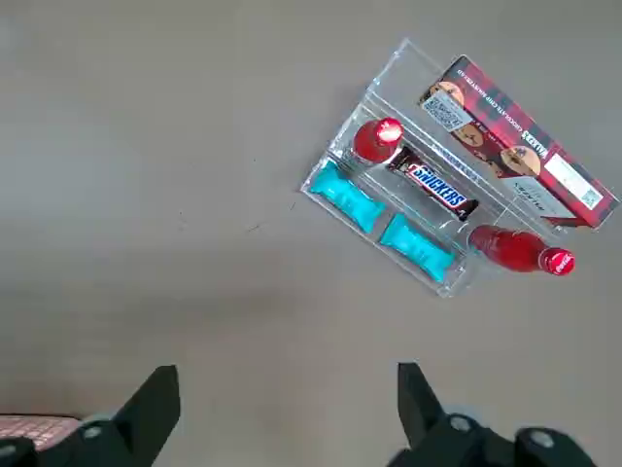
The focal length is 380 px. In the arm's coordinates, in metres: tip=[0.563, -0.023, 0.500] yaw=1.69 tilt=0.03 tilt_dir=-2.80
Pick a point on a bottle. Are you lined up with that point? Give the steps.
Bottle: pixel (521, 252)
Going straight down, the gripper lands at: (310, 242)
Gap right in the picture ≈ 0.249 m
Gap up in the picture ≈ 0.007 m (as if seen from straight overhead; perspective puts the point's pixel below the landing spot)
Picture right, in the arm's axes = (cos(yaw), sin(yaw)) = (cos(1.69), sin(1.69)) = (-0.119, 0.993)
Picture up, in the arm's axes = (-sin(yaw), cos(yaw)) = (-0.993, -0.119)
Move = gap right × picture right + gap up × picture up = 0.249 × (-0.119, 0.993) + 0.007 × (-0.993, -0.119) = (-0.037, 0.246) m
New position = tip + move = (0.563, -0.023) + (-0.037, 0.246) = (0.526, 0.223) m
Length of the move = √((-0.037)² + 0.246²) = 0.249 m
Lined up (within 0.02 m)? 0.249 ≥ 0.02, so no
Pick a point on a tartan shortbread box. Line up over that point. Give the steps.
Tartan shortbread box: pixel (532, 164)
Going straight down, the gripper lands at: (310, 242)
Gap right in the picture ≈ 0.241 m
Gap up in the picture ≈ 0.105 m
Picture right, in the arm's axes = (cos(yaw), sin(yaw)) = (cos(1.69), sin(1.69)) = (-0.119, 0.993)
Picture up, in the arm's axes = (-sin(yaw), cos(yaw)) = (-0.993, -0.119)
Move = gap right × picture right + gap up × picture up = 0.241 × (-0.119, 0.993) + 0.105 × (-0.993, -0.119) = (-0.133, 0.227) m
New position = tip + move = (0.563, -0.023) + (-0.133, 0.227) = (0.430, 0.204) m
Length of the move = √((-0.133)² + 0.227²) = 0.263 m
Lined up before the move (within 0.02 m)? 0.263 ≥ 0.02, so no
